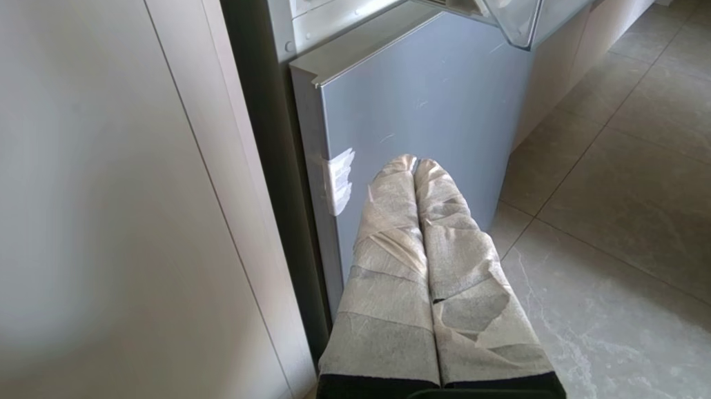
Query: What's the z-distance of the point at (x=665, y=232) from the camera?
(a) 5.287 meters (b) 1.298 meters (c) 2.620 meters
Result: b
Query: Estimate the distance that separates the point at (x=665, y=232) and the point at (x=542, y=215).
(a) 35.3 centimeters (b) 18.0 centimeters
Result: a
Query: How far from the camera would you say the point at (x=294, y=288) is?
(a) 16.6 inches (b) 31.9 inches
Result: b
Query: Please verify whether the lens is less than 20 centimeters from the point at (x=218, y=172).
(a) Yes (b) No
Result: b
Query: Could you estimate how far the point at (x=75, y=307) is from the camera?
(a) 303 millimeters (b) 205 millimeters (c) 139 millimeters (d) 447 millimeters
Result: d
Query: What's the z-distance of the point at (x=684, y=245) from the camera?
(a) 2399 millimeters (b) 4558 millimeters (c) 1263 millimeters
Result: c
